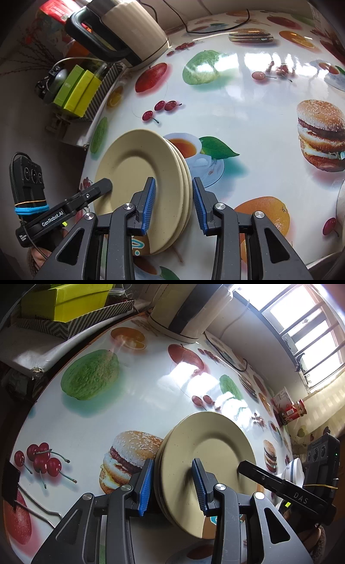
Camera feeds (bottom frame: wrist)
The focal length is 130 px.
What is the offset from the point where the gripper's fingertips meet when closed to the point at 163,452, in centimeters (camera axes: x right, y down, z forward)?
(-0.7, -1.5, -2.1)

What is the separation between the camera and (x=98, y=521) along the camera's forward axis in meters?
0.057

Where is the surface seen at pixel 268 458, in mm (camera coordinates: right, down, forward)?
(235, 74, 254)

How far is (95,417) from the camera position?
12.4 centimetres

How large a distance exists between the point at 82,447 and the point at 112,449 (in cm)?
3.2

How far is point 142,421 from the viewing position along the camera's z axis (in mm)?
148

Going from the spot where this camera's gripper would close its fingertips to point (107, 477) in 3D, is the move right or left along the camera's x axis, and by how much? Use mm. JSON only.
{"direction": "left", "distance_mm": 61}

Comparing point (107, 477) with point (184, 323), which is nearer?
point (107, 477)

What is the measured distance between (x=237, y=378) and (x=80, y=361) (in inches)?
14.56

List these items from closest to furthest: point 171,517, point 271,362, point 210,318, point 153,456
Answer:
point 171,517, point 153,456, point 210,318, point 271,362

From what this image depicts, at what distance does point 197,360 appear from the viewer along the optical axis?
25.2cm

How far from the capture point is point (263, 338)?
0.358m

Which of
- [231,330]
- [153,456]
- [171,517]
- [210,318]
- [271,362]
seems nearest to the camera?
[171,517]

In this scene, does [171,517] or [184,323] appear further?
[184,323]

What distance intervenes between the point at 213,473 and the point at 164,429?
7.7 cm

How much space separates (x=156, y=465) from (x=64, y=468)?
0.303 feet

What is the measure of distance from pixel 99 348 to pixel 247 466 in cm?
26.8

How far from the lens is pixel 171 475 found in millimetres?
105

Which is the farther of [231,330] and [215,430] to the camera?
[231,330]

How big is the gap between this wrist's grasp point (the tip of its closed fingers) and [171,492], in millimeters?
36

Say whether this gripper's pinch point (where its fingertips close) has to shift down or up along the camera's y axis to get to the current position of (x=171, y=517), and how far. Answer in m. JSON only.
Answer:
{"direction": "down", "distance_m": 0.039}

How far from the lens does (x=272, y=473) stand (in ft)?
0.812

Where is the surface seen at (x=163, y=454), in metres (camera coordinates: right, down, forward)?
(-0.006, 0.022, 0.108)

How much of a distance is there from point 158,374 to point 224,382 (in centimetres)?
16.3

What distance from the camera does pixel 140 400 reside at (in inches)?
6.13

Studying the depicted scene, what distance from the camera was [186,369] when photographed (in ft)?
0.723

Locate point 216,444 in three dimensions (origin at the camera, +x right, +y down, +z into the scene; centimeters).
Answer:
(5.3, 1.9, 15.0)
